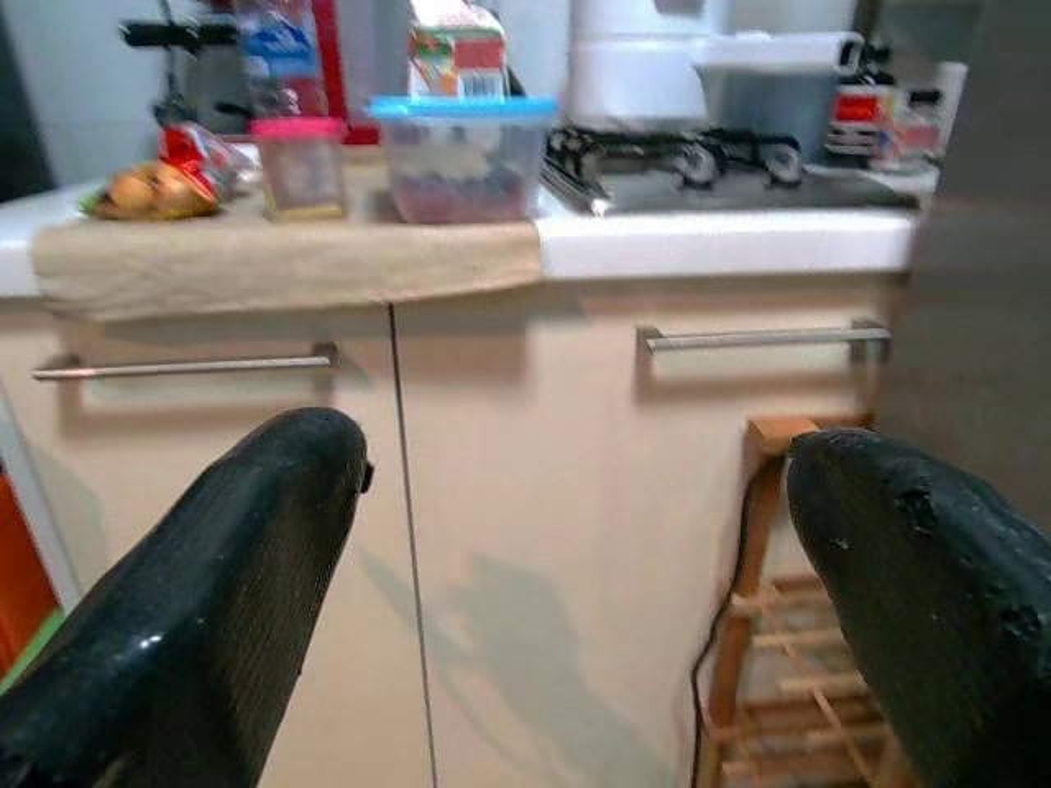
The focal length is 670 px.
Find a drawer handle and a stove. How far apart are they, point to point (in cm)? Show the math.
Drawer handle: at (866, 332), depth: about 51.9 cm
Stove: at (687, 184), depth: about 53.1 cm
Gap across the image: about 18.2 cm
Depth gap = 53.1 - 51.9 = 1.2 cm
Total distance = sqrt(gap across the image^2 + depth gap^2) = sqrt(18.2^2 + 1.2^2) = 18.2 cm
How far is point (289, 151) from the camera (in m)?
0.442
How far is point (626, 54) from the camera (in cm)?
72.6
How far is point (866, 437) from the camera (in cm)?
8.7
